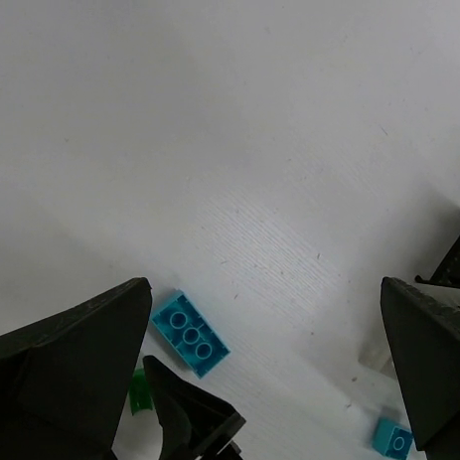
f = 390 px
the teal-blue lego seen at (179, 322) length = 65 mm
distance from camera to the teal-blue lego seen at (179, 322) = 298 mm
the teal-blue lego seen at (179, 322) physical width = 30 mm
